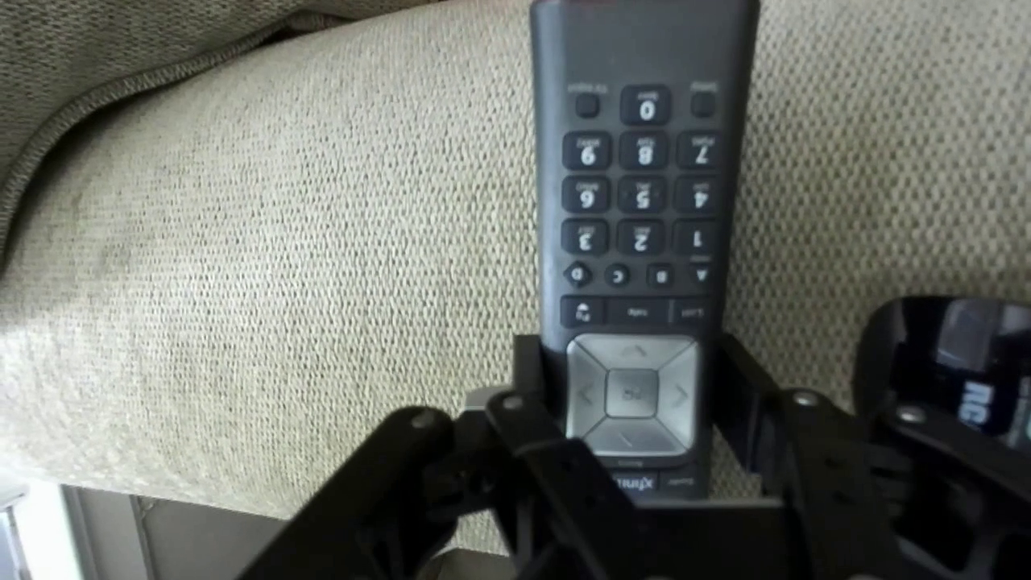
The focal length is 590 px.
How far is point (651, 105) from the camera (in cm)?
12.9
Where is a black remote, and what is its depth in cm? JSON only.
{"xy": [642, 61], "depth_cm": 12.6}
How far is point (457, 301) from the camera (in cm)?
20.8
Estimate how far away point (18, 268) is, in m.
0.30
